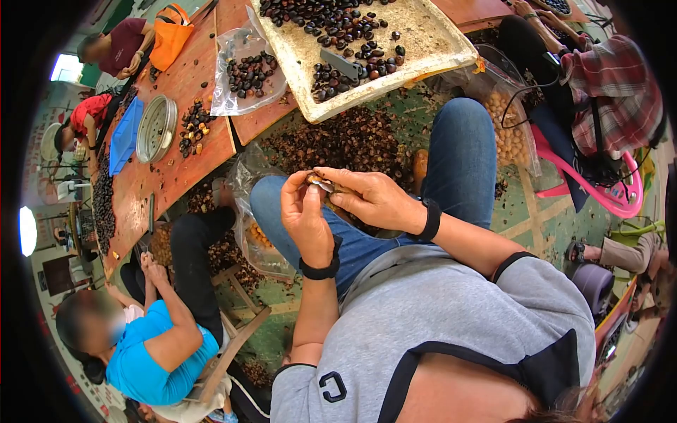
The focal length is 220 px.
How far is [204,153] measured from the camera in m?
0.460

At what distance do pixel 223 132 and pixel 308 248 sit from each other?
0.395 m

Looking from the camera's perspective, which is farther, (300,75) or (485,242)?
(300,75)

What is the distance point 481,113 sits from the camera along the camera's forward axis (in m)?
0.327

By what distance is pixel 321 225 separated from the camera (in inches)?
11.74

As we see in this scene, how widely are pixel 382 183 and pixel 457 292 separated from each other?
167 millimetres

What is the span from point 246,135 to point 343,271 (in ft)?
1.351

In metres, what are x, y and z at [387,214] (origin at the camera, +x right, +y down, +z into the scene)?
(0.044, 0.002, 0.276)

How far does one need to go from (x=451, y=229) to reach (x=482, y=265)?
0.300ft

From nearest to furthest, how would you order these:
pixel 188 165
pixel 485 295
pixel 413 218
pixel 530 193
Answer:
pixel 485 295
pixel 413 218
pixel 188 165
pixel 530 193

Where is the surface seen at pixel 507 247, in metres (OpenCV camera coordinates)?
(0.258, 0.056, 0.292)

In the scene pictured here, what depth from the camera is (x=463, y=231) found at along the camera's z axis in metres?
0.298

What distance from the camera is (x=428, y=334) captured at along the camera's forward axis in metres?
0.204

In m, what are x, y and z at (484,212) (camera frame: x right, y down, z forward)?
(0.264, -0.002, 0.378)

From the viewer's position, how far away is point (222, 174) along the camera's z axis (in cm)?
86.2

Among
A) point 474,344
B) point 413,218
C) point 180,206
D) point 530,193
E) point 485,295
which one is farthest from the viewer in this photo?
point 180,206

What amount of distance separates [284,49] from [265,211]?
16.05 inches

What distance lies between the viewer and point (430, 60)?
1.242 feet

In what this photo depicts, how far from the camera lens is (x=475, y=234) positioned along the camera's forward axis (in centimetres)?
29.8

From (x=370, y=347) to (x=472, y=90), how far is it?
0.786m

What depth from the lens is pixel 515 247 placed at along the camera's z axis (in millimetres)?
291

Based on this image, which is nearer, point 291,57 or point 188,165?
point 291,57

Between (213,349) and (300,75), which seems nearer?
(300,75)
